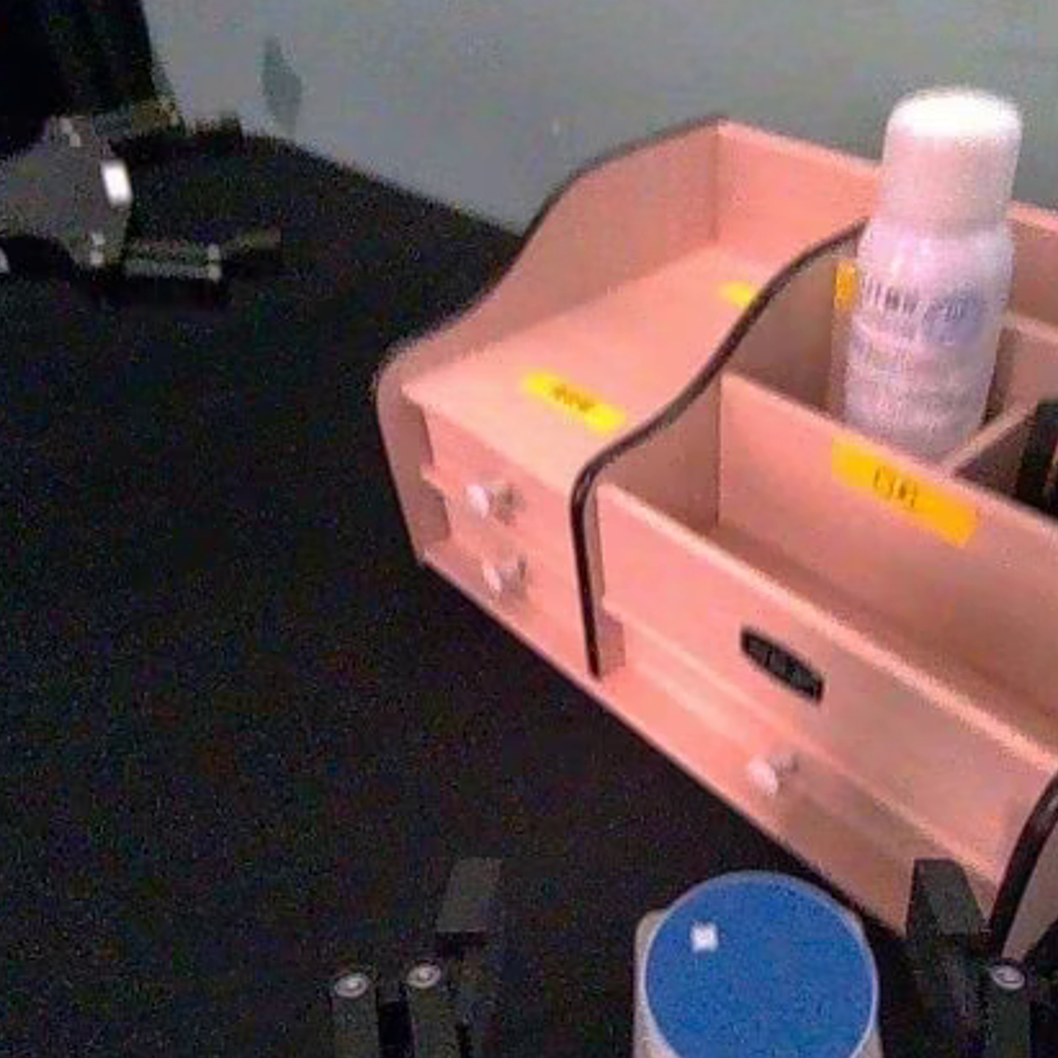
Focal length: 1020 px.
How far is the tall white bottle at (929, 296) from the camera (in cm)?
28.0
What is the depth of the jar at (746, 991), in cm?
22.5
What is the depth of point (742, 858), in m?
0.319
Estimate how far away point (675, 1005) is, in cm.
22.3
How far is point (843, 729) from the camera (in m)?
0.280
